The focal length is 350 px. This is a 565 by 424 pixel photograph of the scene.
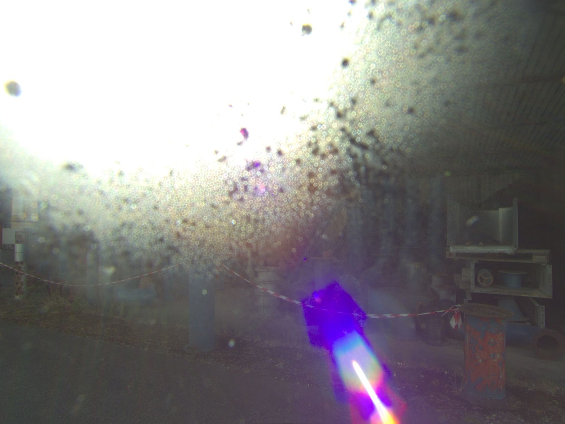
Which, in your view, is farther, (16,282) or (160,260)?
(16,282)

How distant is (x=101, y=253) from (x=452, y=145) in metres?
12.3

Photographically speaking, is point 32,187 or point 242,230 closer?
point 32,187

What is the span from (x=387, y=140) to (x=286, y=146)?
395cm

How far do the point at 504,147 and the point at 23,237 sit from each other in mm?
15164

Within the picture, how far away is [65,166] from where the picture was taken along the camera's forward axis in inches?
789

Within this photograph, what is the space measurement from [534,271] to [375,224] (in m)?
3.18

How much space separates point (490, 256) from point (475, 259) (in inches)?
7.4

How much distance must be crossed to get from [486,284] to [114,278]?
20.2ft

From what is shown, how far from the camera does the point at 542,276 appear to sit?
454cm

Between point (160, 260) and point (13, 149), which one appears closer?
point (160, 260)

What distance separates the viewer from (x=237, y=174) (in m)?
18.3

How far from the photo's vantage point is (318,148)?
47.6 feet

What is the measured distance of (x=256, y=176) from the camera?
1999 cm

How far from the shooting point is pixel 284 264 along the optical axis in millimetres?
10062

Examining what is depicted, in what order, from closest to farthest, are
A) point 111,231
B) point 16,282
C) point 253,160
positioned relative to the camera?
point 111,231 < point 16,282 < point 253,160

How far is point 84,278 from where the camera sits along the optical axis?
693cm

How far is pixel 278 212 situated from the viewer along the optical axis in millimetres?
20648

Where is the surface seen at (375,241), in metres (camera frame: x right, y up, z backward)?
(2.07, -0.63, -7.67)

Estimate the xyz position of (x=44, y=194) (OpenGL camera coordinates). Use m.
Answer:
(-7.14, 0.51, -10.43)

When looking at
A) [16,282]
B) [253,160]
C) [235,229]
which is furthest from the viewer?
[235,229]

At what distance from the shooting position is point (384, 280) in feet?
20.6

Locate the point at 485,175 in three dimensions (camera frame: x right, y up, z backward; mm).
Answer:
(9407, 1607, -16119)
